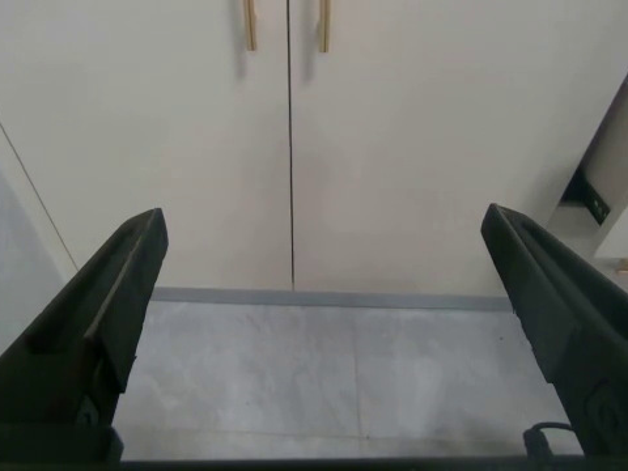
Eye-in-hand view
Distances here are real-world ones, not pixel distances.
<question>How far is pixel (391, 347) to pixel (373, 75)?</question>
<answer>My estimate is 0.519 m.</answer>
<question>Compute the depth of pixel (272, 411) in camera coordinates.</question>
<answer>0.718 m, roughly.</answer>
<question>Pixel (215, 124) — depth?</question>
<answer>It's about 0.517 m away.</answer>
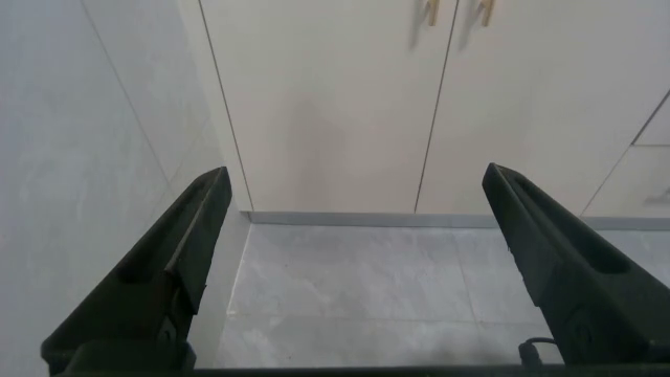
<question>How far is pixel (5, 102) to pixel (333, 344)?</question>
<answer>My estimate is 0.640 m.</answer>
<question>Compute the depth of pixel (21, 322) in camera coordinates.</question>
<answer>0.283 m, roughly.</answer>
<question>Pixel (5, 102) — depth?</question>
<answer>It's about 0.267 m away.</answer>
